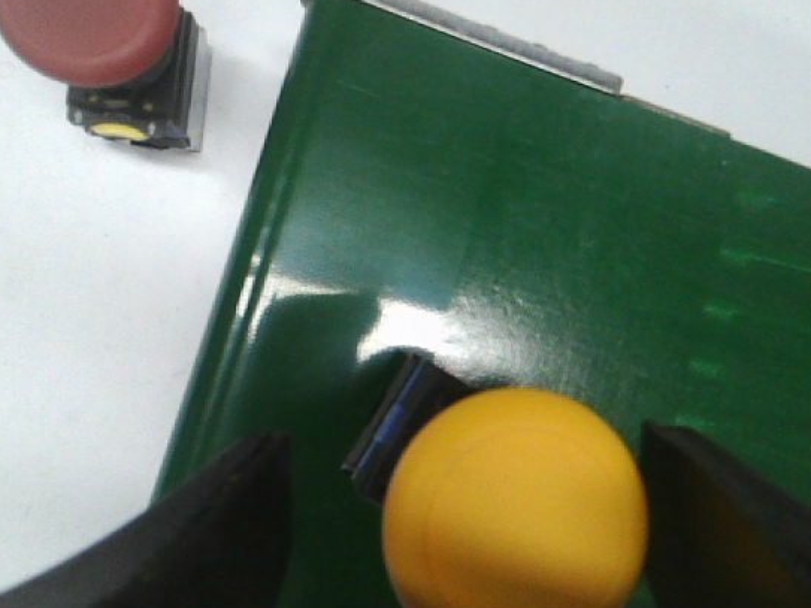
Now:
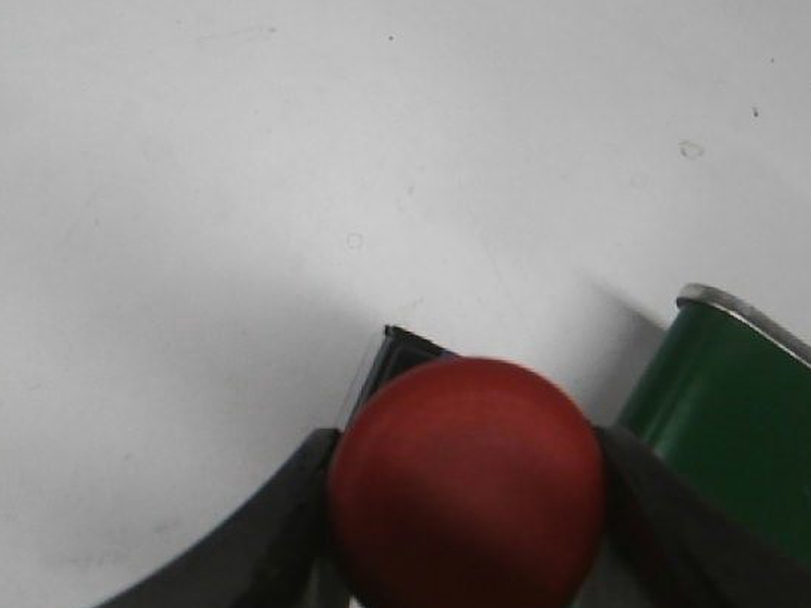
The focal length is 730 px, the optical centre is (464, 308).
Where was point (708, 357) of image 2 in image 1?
[328, 45]
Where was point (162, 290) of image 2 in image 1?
out of view
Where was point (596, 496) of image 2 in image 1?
on the gripper
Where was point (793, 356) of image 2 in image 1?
[423, 20]
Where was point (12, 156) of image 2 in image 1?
out of view
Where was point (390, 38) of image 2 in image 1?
out of view
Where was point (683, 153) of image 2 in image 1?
out of view
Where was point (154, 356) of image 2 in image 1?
out of view
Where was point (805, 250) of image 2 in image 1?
out of view
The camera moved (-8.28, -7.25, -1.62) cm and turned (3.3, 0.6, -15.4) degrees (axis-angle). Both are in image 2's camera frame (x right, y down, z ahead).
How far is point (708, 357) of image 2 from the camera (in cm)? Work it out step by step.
Same point in image 1: (328, 45)
Lens distortion: small
Without the rotation = (328, 45) rotated by (-3.3, -0.6, 15.4) degrees = (391, 64)
Parallax in x = 391 − 708 = -317 px
Pixels from centre = 391 − 464 = -73 px
Depth = (focal length × move right − pixels from centre × move ahead) ÷ parallax = (730 × (-8.28) − (-73) × (-1.62)) ÷ (-317) = (-6044.4 − 118.26) ÷ (-317) = -6162.66 ÷ (-317) = 19.4 cm
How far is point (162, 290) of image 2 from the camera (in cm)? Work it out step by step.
Same point in image 1: out of view, so can't triangulate
Estimated depth ≈ 23.3 cm
